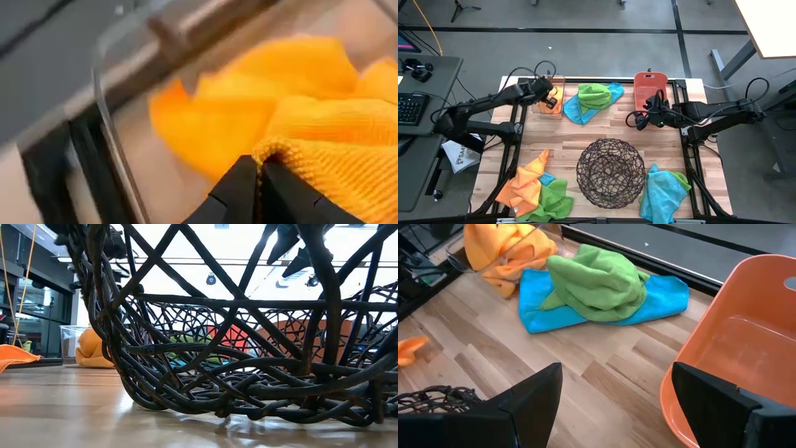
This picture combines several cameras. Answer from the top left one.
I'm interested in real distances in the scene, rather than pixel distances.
[request] Based on this photo, what's the distance between point x=50, y=190 and point x=39, y=64?
[reply] About 1.645 metres
[request] How far is point x=261, y=169 from me, looking through this camera?
[reply] About 0.091 metres
[request] Distance of point x=82, y=197 from camera < 0.15 metres?
[reply] No
[request] Give me the direct distance from point x=261, y=169 to point x=254, y=208.
[reply] About 0.021 metres
[request] What's the distance from my viewpoint to point x=26, y=5?
[reply] About 1.931 metres
[request] Order point x=40, y=42 and point x=50, y=190 by distance to the camera: which is closest?
[reply] Point x=50, y=190
[request] Point x=26, y=5 and point x=82, y=197: distance?
[reply] About 1.981 metres
[request] For my depth test, please say which of point x=39, y=64 and point x=254, y=208 is the farther object.
[reply] Point x=39, y=64
